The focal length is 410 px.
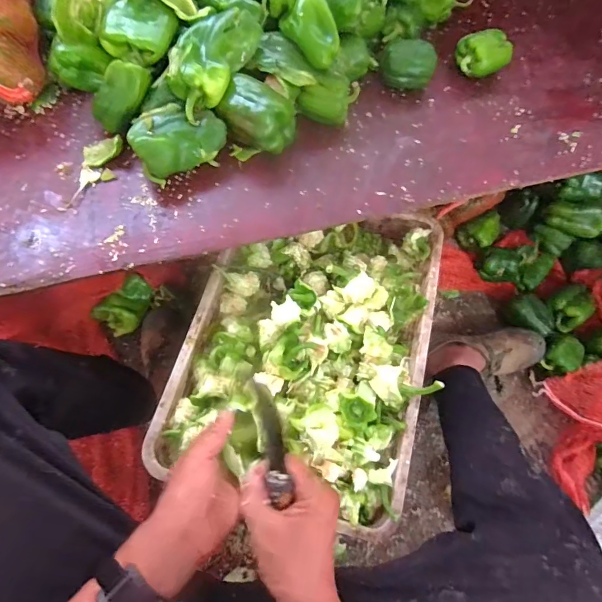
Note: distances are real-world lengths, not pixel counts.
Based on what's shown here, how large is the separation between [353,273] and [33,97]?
59.6 centimetres

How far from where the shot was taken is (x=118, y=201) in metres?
0.607

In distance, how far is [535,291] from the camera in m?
1.005

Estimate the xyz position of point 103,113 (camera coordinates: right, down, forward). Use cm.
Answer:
(-29.7, -28.1, 60.9)

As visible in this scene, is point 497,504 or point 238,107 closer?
point 497,504

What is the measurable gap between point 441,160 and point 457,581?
0.595m

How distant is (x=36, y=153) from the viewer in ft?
2.106

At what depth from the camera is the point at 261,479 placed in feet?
1.299

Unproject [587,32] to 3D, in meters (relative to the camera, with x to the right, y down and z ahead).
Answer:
(0.583, -0.547, 0.828)

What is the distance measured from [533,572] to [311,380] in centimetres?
33.6

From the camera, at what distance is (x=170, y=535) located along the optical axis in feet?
1.230

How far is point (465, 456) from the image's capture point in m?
0.641

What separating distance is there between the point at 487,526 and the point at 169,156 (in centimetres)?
64.1

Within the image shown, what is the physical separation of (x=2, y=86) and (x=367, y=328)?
2.217 feet

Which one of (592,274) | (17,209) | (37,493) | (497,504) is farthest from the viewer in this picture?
(592,274)

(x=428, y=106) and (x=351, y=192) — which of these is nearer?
(x=351, y=192)

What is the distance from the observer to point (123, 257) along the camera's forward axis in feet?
1.866

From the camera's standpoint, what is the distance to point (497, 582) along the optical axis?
438 millimetres

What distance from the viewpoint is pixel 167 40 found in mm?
611

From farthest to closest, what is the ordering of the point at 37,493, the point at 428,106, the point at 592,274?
the point at 592,274 → the point at 428,106 → the point at 37,493

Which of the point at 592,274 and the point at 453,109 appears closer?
the point at 453,109

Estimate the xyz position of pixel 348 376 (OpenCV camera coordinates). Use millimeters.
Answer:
(74, 116, 624)

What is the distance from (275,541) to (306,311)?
0.333 m
